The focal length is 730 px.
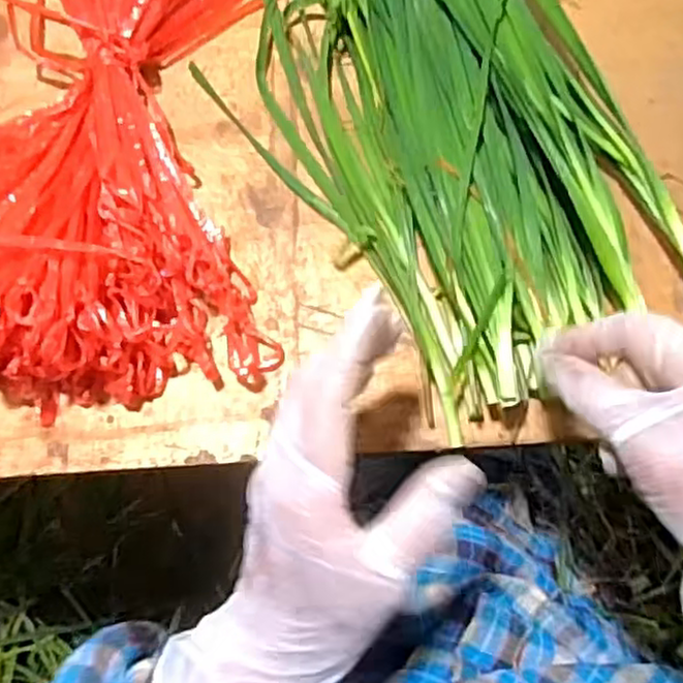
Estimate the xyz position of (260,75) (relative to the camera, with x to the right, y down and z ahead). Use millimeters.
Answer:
(-50, -166, 437)

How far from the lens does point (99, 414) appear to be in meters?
0.380

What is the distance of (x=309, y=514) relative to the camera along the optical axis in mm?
265

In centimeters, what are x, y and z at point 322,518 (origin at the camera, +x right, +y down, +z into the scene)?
(-0.7, 6.2, 26.5)

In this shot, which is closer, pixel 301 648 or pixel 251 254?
pixel 301 648

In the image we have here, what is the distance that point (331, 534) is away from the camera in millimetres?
268

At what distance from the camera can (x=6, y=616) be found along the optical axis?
844 mm

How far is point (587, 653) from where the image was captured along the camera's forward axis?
439 millimetres

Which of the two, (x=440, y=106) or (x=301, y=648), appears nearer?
(x=301, y=648)

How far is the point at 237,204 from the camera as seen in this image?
413 millimetres

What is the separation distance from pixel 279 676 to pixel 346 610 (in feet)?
0.119

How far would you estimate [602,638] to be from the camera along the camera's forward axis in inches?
17.69

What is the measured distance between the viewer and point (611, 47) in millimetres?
445

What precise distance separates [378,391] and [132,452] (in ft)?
0.429

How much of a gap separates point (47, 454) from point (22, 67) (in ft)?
0.814

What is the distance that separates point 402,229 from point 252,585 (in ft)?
0.636

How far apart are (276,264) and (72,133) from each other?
13.4 centimetres

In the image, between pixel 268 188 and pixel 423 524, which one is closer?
pixel 423 524

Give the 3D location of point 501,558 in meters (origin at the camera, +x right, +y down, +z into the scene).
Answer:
(0.094, 0.126, 0.445)

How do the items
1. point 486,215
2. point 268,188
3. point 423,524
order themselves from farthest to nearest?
point 268,188 > point 486,215 > point 423,524

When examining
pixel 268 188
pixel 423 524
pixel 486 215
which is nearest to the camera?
pixel 423 524

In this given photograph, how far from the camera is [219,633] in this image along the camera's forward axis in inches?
11.79
